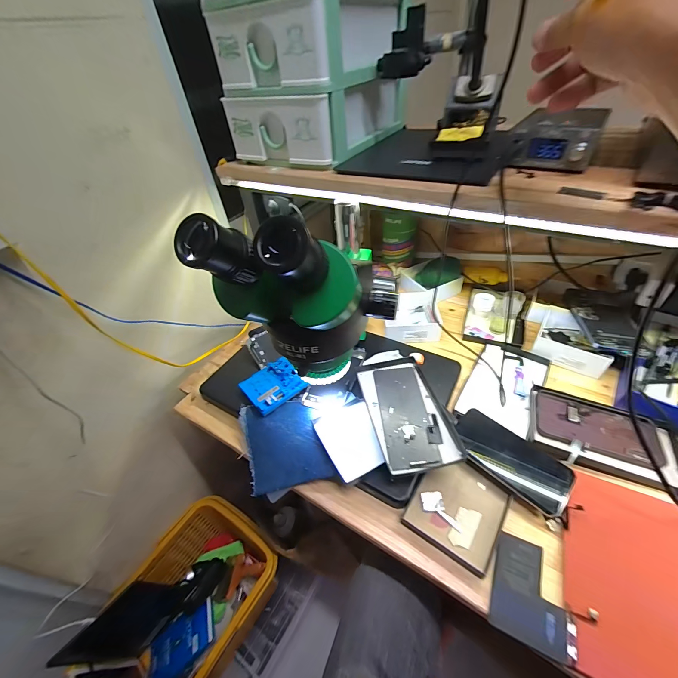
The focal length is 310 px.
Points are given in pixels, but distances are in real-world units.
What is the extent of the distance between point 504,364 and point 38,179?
2.257ft

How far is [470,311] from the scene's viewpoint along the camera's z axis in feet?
2.084

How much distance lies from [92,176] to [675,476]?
0.854 m

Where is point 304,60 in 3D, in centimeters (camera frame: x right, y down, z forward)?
(-4.0, -31.9, 35.6)

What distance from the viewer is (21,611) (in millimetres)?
511

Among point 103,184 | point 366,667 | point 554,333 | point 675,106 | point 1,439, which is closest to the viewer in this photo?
point 675,106

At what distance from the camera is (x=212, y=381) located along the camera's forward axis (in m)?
0.541

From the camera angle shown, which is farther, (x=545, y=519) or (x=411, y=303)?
(x=411, y=303)

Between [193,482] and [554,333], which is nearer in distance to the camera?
[554,333]

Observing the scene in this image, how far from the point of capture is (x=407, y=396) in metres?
0.455

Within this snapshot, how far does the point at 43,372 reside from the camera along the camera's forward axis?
17.21 inches

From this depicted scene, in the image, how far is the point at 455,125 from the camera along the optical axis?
42.2 centimetres

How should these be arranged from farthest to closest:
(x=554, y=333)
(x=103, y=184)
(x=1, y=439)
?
(x=554, y=333)
(x=103, y=184)
(x=1, y=439)

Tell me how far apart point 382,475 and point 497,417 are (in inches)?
7.83

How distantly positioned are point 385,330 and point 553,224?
310 mm

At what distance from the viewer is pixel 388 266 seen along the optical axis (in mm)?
702

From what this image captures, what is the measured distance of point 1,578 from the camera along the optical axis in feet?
1.544

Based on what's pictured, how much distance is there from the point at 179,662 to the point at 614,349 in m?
0.962

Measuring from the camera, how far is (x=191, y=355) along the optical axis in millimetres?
636

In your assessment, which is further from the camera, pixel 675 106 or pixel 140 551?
pixel 140 551

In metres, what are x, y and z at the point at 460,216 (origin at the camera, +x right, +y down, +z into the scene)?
(0.137, -0.137, 0.349)

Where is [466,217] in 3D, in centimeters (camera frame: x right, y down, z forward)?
(14.3, -13.5, 34.8)

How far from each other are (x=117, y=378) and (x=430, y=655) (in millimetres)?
621
